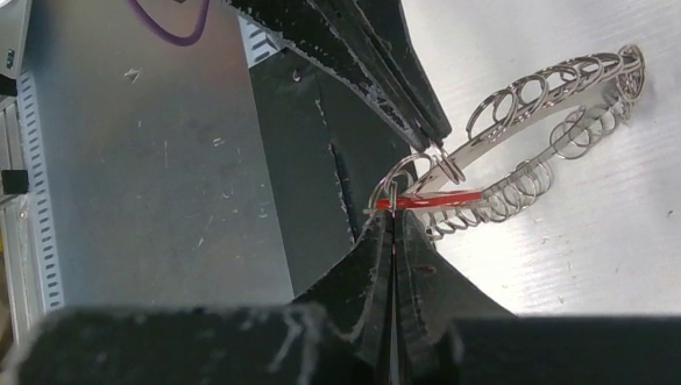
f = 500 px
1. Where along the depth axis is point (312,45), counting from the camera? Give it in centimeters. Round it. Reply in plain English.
From where the picture was taken, point (312,45) is about 13 centimeters away.
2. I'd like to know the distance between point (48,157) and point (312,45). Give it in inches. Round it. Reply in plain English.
Point (48,157) and point (312,45) sit about 23 inches from each other.
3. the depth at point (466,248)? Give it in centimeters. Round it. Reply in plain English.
The distance between the lens and point (466,248) is 32 centimeters.
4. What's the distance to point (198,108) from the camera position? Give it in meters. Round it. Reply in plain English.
Point (198,108) is at a depth of 0.47 meters.
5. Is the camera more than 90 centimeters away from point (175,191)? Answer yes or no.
no
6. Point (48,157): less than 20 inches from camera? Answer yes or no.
no
